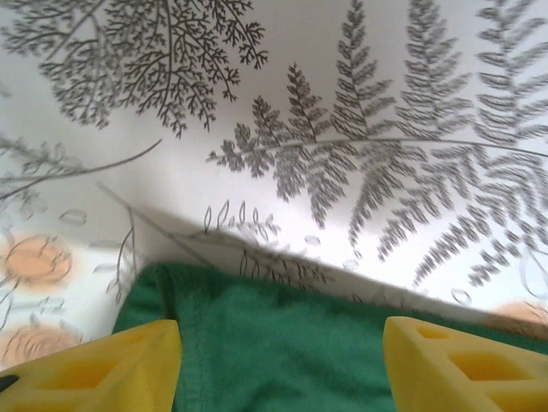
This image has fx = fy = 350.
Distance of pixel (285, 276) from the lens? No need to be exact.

About 0.12 m from the camera.

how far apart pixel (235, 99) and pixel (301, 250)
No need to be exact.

0.05 m or so.

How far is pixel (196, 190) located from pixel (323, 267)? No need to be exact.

Somewhere around 0.05 m.

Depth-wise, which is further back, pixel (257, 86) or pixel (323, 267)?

That would be pixel (323, 267).

